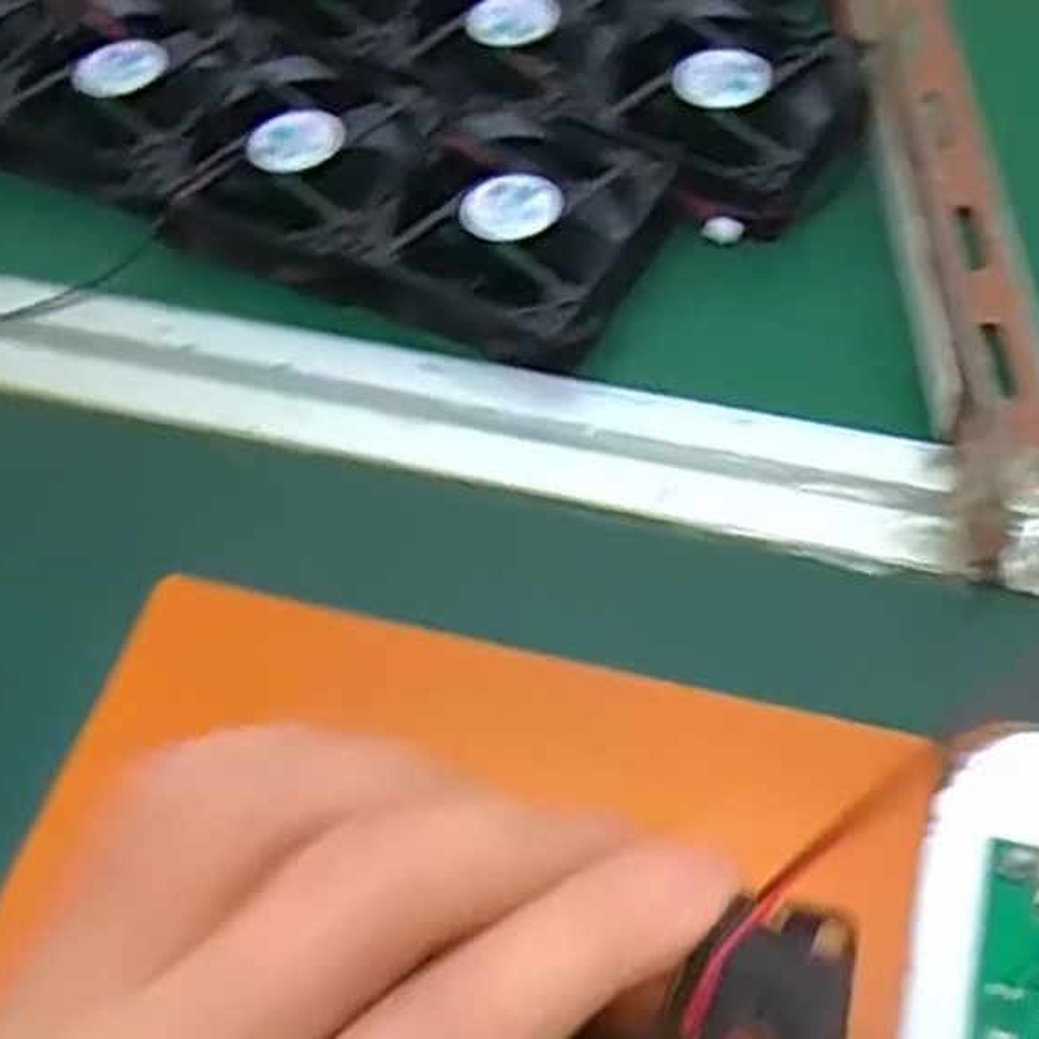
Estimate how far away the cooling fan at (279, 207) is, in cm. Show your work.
Endpoints: (103, 104), (396, 214)
Actual span ≈ 10.7 cm
Apparent span = √((396 - 103)² + (214 - 104)²) = 313 px
Focal length ≈ 1210 px
Distance from the camera = focal length · actual span / apparent span = 1210 · 10.7 / 313 = 41.4 cm
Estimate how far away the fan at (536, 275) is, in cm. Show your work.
Endpoints: (406, 185), (639, 278)
Actual span ≈ 8.2 cm
Apparent span = √((639 - 406)² + (278 - 185)²) = 251 px
Distance from the camera = focal length · actual span / apparent span = 1210 · 8.2 / 251 = 39.5 cm
